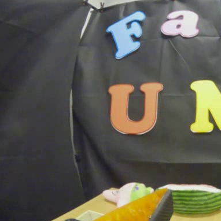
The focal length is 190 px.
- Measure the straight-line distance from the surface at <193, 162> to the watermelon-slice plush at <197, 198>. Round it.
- 30 centimeters.
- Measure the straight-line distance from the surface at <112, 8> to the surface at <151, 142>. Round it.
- 110 centimeters.
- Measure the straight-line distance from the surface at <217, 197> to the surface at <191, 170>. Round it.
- 28 centimeters.
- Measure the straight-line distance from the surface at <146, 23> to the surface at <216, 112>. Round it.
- 75 centimeters.
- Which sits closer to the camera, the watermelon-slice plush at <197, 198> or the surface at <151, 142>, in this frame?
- The watermelon-slice plush at <197, 198>.
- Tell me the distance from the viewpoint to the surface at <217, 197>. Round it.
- 55 centimeters.
